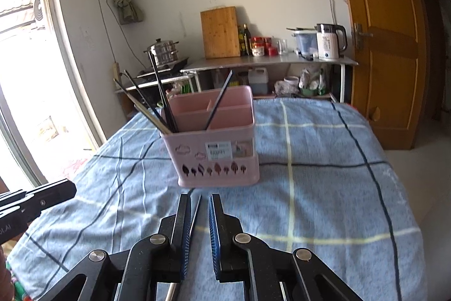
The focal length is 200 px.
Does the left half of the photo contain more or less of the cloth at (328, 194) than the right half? Less.
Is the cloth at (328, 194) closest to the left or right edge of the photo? Right.
